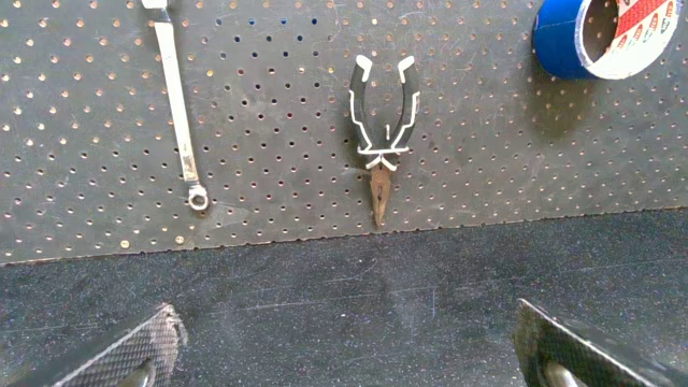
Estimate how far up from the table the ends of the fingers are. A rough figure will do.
The drop is 16 centimeters.
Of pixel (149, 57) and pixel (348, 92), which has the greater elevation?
It's pixel (149, 57).
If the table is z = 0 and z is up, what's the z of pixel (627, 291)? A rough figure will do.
Its height is 0 centimeters.
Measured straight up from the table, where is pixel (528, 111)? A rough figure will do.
It's 13 centimeters up.
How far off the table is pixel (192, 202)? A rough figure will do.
Its height is 5 centimeters.
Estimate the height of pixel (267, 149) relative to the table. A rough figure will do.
It's 10 centimeters up.
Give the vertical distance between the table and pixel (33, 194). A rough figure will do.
Its height is 7 centimeters.
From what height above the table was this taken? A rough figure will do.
It's 24 centimeters up.
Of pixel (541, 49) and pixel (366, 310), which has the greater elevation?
Pixel (541, 49) is higher.
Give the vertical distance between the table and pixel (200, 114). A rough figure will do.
Its height is 14 centimeters.
